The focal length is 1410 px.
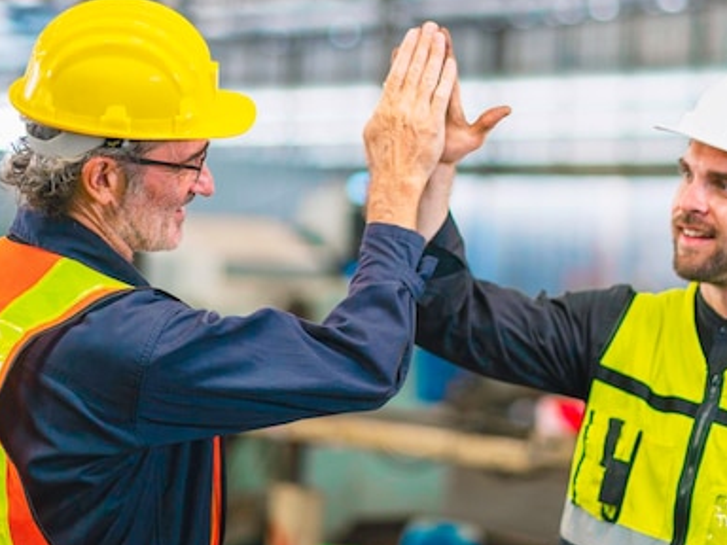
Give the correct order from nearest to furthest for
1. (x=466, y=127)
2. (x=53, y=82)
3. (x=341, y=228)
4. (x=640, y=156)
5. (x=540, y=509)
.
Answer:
(x=53, y=82) < (x=466, y=127) < (x=540, y=509) < (x=341, y=228) < (x=640, y=156)

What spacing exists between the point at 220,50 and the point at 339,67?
1529 millimetres

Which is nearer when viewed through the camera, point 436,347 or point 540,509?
point 436,347

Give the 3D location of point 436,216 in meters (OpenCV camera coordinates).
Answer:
(0.12, -0.09, 2.39)

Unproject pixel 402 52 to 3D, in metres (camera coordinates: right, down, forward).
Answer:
(0.06, -0.33, 2.08)

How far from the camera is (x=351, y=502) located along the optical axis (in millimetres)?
8841

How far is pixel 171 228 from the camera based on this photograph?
6.61 feet

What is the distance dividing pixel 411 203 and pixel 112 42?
0.47 metres

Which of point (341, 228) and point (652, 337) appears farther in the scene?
point (341, 228)

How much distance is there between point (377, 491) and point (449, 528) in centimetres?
200

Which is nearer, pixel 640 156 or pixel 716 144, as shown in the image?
pixel 716 144

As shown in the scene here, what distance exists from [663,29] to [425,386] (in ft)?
27.2

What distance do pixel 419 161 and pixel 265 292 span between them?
589cm

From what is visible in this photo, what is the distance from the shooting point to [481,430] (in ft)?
20.7

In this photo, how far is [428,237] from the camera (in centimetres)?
242

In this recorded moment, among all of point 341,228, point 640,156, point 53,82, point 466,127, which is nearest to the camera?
point 53,82

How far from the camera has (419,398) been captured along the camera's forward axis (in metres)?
8.53

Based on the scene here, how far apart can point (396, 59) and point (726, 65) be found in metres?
13.6

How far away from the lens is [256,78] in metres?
18.7

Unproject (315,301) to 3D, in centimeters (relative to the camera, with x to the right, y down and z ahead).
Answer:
(-27, 16, 787)

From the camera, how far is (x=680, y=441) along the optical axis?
2.36 meters

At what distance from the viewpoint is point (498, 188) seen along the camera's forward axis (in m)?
17.1

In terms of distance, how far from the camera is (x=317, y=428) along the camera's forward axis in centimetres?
680
